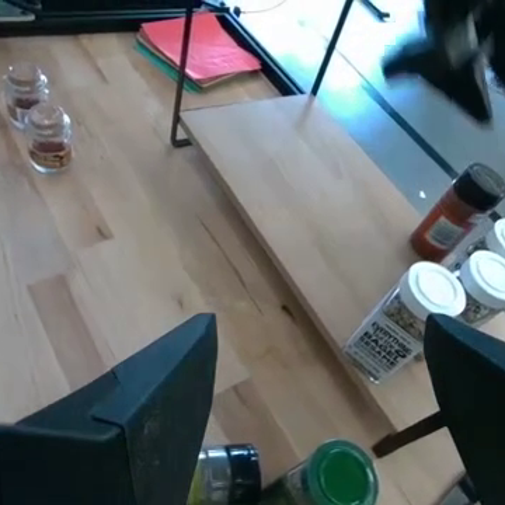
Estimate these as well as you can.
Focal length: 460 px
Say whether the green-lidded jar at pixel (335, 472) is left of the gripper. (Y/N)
N
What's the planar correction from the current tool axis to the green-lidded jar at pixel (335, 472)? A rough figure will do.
The alignment correction needed for the green-lidded jar at pixel (335, 472) in the tool frame is 2 centimetres right and 15 centimetres down.
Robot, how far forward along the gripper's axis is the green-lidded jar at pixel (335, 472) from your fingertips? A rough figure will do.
The forward offset of the green-lidded jar at pixel (335, 472) from the gripper's fingertips along the approach axis is 11 centimetres.
